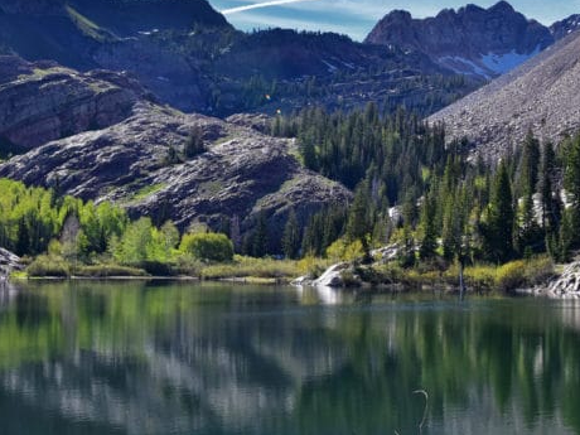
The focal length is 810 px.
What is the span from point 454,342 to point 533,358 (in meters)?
10.8

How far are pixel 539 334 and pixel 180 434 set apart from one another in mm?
38675

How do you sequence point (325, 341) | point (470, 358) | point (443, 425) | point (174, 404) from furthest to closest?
point (325, 341), point (470, 358), point (174, 404), point (443, 425)

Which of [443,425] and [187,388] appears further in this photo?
[187,388]

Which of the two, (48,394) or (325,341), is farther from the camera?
(325,341)

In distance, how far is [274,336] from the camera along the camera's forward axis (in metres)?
70.5

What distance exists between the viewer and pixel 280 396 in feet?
147

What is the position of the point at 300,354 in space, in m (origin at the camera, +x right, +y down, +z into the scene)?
(0.85, 10.07, 59.29)

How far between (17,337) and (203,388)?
28284 millimetres

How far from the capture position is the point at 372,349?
61.3 m

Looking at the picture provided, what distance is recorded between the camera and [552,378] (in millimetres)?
46744

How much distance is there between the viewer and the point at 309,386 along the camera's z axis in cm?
4746

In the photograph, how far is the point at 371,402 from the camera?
42.5m

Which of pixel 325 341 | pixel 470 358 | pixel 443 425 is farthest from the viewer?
pixel 325 341

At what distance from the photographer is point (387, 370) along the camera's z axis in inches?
2051

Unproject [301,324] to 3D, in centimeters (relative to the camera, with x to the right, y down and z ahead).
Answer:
(126, 1050, 7917)

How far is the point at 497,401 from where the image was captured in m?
41.3

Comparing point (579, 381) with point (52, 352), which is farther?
point (52, 352)

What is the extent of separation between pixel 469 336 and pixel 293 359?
18513 mm

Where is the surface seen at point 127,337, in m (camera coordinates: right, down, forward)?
(-13.94, 10.41, 71.32)

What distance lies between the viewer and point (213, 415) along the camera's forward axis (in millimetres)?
40988

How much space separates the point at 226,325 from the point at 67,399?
35.3m

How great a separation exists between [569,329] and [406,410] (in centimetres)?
3368
